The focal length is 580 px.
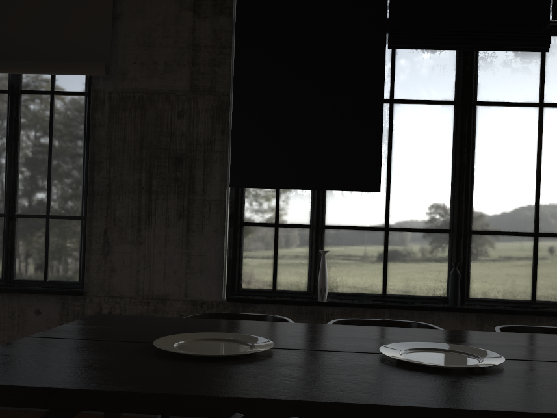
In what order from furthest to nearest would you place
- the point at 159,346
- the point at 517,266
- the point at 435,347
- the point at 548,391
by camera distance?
the point at 517,266 > the point at 435,347 > the point at 159,346 > the point at 548,391

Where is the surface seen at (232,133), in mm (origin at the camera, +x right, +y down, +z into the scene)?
(-371, -606, 4705)

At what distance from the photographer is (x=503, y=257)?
455cm

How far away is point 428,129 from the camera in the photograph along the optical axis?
466 cm

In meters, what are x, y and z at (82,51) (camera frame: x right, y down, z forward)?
(-1.57, -1.27, 4.77)

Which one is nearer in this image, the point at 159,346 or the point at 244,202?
the point at 159,346

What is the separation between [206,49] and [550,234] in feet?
10.3

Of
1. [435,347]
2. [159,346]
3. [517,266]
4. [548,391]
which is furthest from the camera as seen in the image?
[517,266]

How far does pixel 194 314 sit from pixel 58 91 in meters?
2.45

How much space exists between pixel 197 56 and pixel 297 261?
185 centimetres

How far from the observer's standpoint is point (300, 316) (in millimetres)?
4564

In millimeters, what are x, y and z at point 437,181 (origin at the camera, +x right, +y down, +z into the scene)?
(1285, -220, 4629)

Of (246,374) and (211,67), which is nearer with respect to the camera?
(246,374)

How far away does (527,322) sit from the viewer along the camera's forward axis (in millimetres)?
4414

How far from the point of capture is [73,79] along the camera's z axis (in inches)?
194

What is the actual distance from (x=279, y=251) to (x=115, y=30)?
7.35 feet

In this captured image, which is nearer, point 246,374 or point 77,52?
point 246,374

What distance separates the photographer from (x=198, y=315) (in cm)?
370

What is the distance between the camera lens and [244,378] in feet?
6.57

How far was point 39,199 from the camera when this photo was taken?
16.1ft

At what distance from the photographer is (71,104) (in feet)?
16.1

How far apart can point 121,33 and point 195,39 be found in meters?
0.61

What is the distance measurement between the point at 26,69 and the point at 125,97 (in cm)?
78
